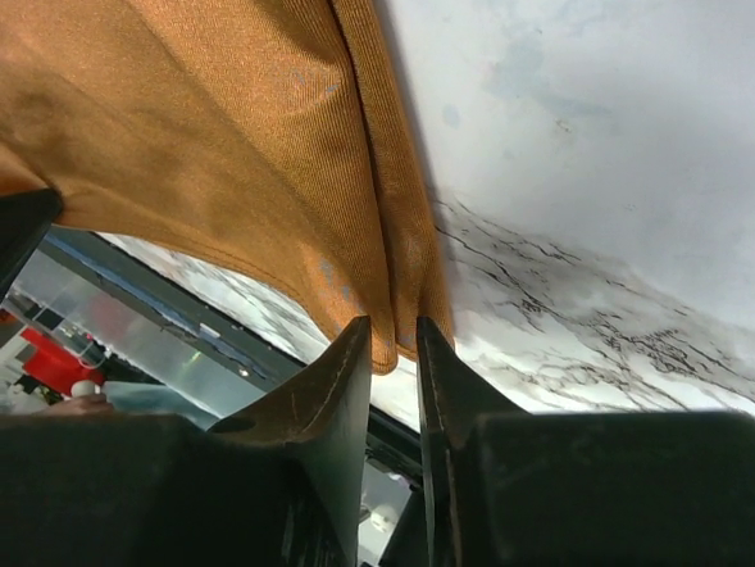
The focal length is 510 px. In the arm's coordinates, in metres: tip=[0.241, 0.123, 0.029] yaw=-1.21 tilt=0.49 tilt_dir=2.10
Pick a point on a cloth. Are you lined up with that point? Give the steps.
Cloth: at (203, 98)
Spot straight below the gripper: (407, 304)
Error right in the image ≈ -0.062 m
Error up in the image ≈ 0.052 m
Image right, in the arm's axes = (cos(yaw), sin(yaw)) = (cos(-1.21), sin(-1.21)) = (0.353, -0.936)
Image up, in the arm's axes = (-sin(yaw), cos(yaw)) = (0.936, 0.353)
Move = error right × image right + error up × image up = -0.062 × (0.353, -0.936) + 0.052 × (0.936, 0.353) = (0.027, 0.076) m
Goal = tip + move = (0.241, 0.123) + (0.027, 0.076) = (0.268, 0.199) m
Distance to move = √(0.027² + 0.076²) = 0.081 m
Lined up (within 0.02 m)? 0.081 ≥ 0.02, so no
